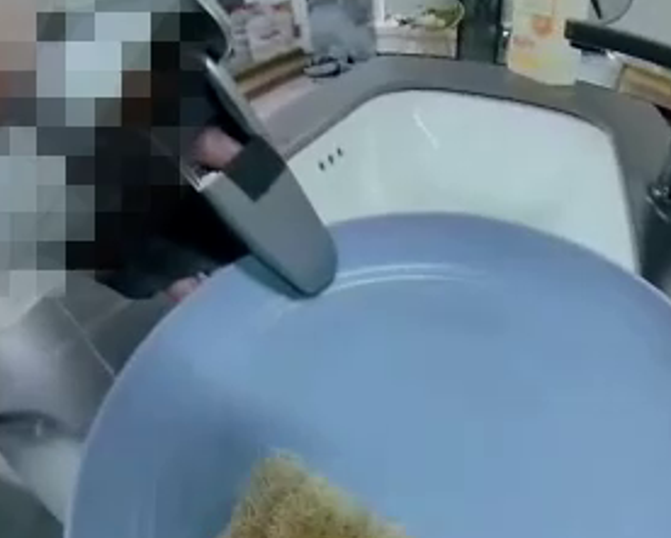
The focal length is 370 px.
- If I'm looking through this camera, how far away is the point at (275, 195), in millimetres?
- Close to 134mm.
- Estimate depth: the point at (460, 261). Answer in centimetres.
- Its depth is about 17.0cm.
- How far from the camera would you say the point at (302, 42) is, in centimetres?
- I'd say 398.1cm.
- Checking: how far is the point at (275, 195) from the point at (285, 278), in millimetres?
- They're about 35mm apart.
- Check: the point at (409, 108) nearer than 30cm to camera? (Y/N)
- N.
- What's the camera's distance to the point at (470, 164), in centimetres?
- Depth: 49.3cm.
